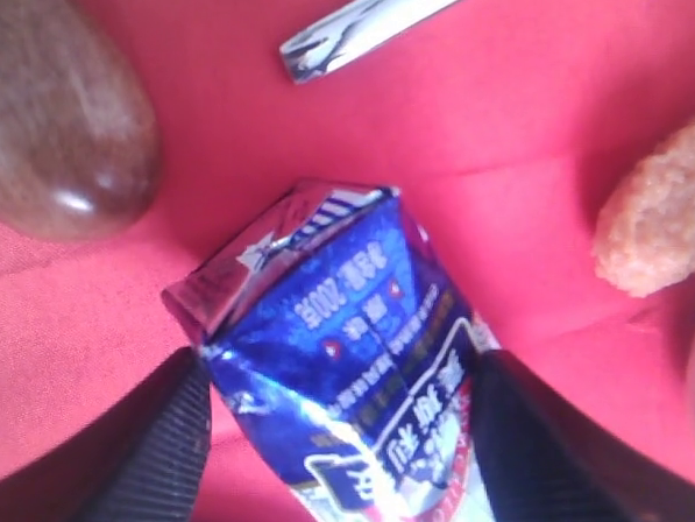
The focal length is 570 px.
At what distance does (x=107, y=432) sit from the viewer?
0.086m

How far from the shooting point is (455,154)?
0.141 metres

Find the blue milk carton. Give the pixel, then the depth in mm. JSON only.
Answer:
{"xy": [342, 289], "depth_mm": 100}

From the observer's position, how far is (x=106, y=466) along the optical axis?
0.078 meters

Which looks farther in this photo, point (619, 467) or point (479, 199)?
point (479, 199)

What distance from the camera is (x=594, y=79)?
5.52 inches

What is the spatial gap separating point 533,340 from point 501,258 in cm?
2.8

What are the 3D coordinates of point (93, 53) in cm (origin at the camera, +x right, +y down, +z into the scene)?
(-4.9, -4.0, 10.9)

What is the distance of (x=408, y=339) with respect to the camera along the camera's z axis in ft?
0.353

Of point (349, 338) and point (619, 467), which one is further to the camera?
point (349, 338)

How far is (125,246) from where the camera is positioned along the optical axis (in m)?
0.134

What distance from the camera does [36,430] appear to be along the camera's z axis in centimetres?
14.6

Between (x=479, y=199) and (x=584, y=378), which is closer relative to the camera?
(x=479, y=199)

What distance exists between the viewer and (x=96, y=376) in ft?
0.472

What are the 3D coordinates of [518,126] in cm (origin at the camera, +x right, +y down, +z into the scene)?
(4.2, -3.3, 14.1)

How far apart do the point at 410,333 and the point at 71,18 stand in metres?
0.087

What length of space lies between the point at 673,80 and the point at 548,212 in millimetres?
44

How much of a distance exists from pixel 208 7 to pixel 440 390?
0.092m
